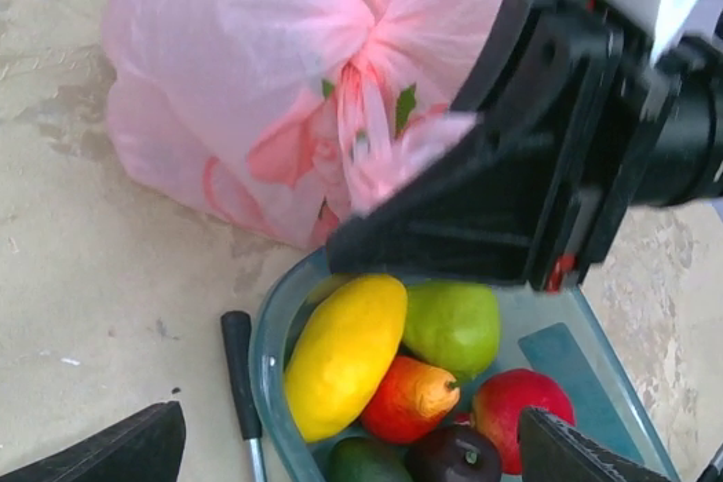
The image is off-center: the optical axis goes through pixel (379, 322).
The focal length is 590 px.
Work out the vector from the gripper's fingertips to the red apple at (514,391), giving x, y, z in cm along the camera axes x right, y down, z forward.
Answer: (10.1, 2.4, 25.9)
